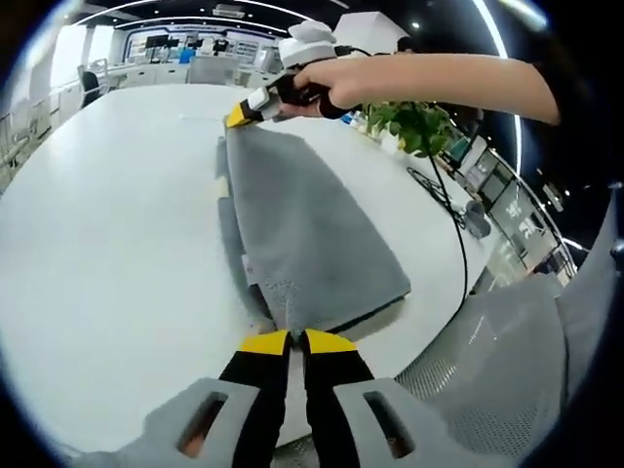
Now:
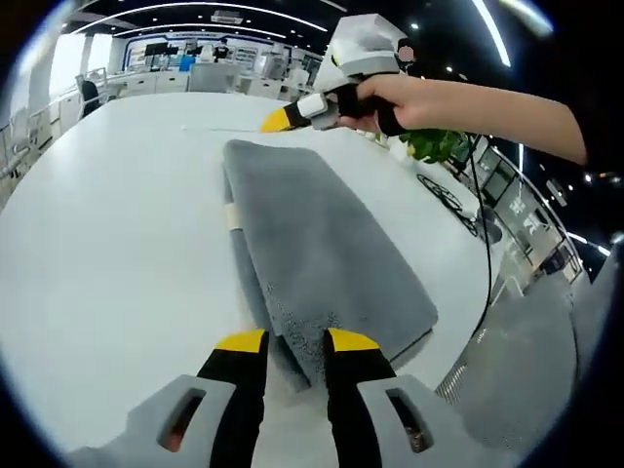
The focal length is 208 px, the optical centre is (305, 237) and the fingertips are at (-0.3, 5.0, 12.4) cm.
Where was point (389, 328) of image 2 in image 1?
[361, 294]
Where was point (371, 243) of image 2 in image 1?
[350, 222]
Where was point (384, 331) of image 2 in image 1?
[356, 296]
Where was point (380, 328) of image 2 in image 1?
[353, 294]
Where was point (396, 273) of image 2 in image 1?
[371, 244]
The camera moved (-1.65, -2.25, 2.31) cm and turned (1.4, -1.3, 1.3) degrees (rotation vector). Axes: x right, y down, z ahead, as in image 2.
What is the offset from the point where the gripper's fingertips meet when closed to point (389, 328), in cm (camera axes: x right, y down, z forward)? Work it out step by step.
In image 1: (361, 294)
Lens distortion: too large to triangulate
Depth by eye ≈ 15.6 cm
Right of the camera ≈ 7.3 cm
Down from the camera ≈ 7.8 cm
Offset = (right, down, depth) - fingertips = (7.3, 7.8, 15.6) - (-0.3, 5.0, 12.4) = (7.6, 2.8, 3.2) cm
Between the fingers? no
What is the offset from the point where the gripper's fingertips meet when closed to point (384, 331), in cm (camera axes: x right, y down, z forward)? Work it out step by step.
In image 1: (356, 296)
Lens distortion: too large to triangulate
Depth by eye ≈ 15.3 cm
Right of the camera ≈ 6.7 cm
Down from the camera ≈ 7.9 cm
Offset = (right, down, depth) - fingertips = (6.7, 7.9, 15.3) - (-0.3, 5.0, 12.4) = (7.0, 2.9, 2.9) cm
Between the fingers? no
